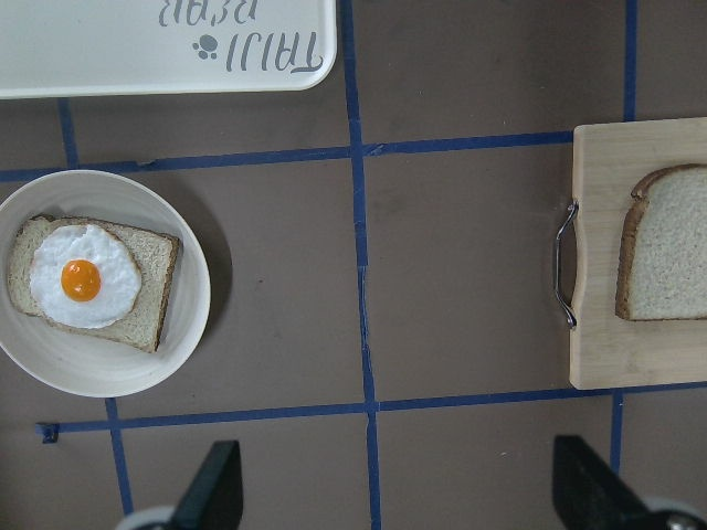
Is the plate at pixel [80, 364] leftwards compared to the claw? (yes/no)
Yes
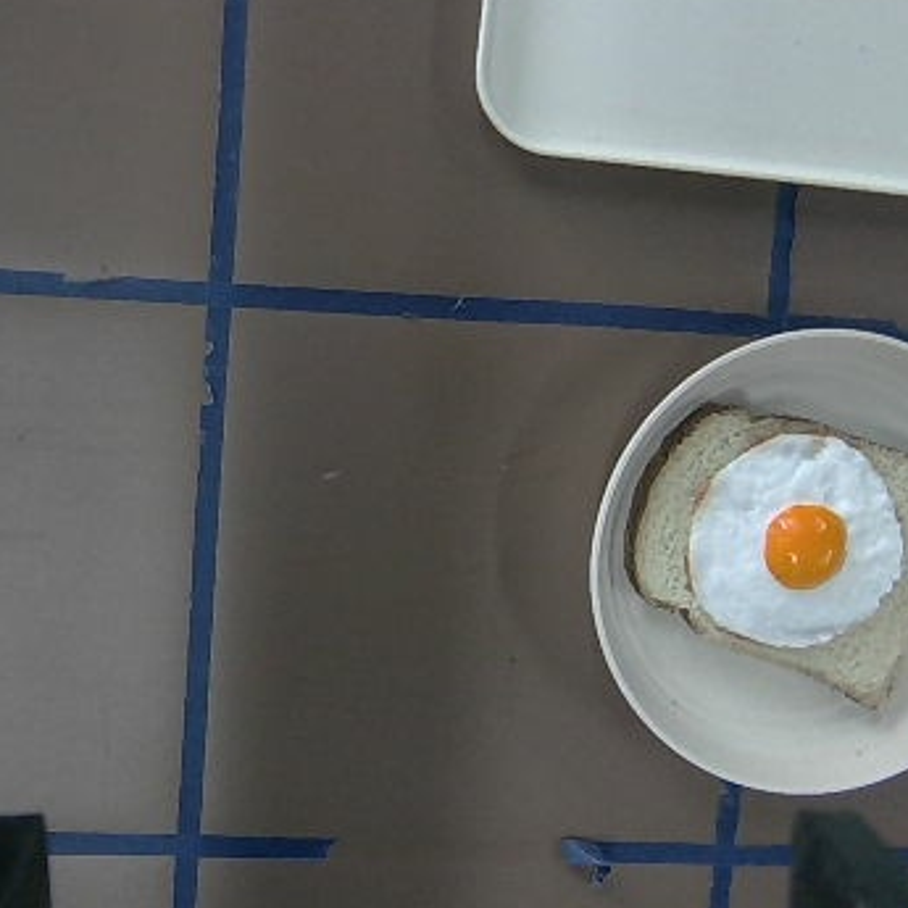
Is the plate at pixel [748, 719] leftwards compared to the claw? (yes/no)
No
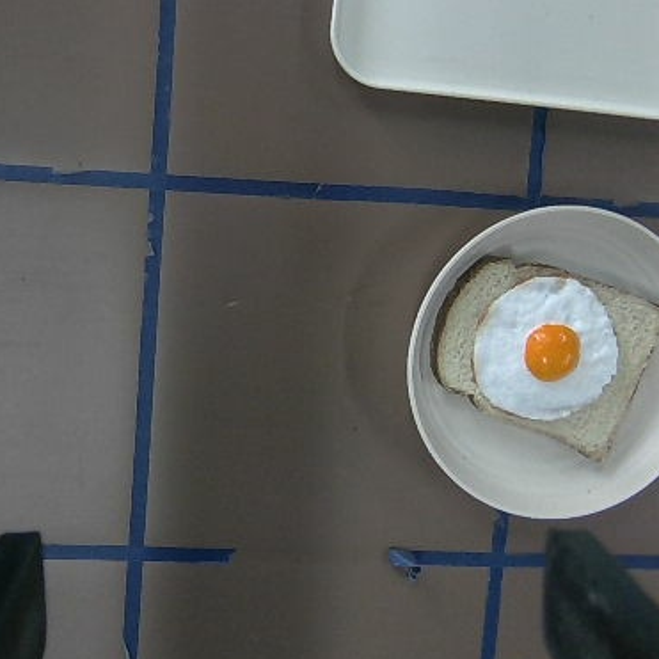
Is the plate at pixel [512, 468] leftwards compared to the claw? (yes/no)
No
